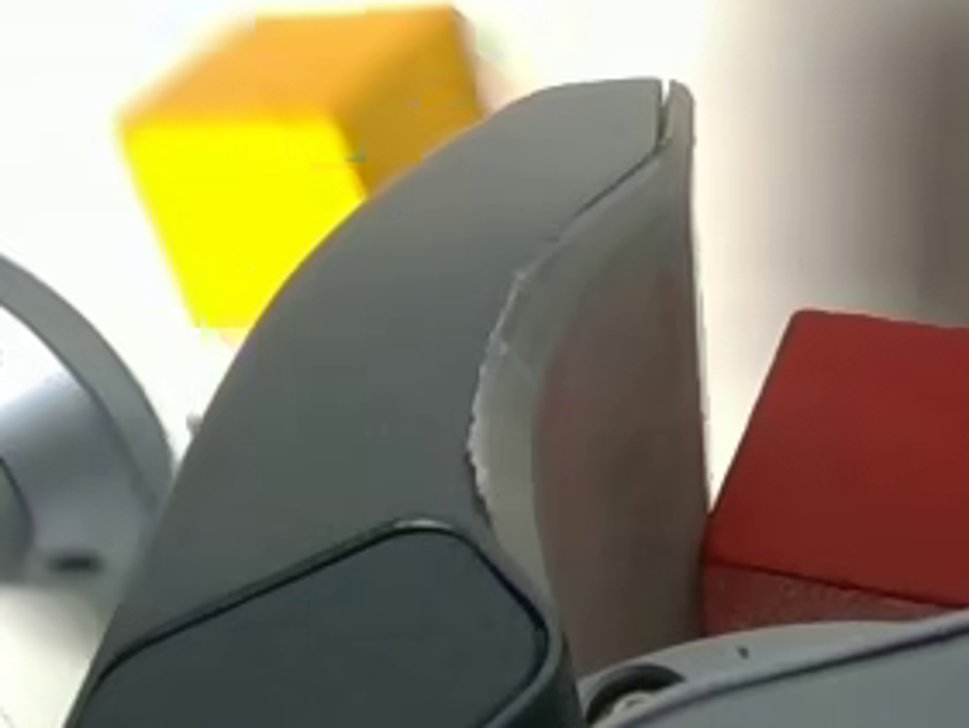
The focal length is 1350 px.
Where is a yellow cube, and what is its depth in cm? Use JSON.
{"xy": [277, 129], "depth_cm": 19.1}
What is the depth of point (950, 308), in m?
0.225
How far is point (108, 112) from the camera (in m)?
0.256
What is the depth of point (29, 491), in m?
0.294
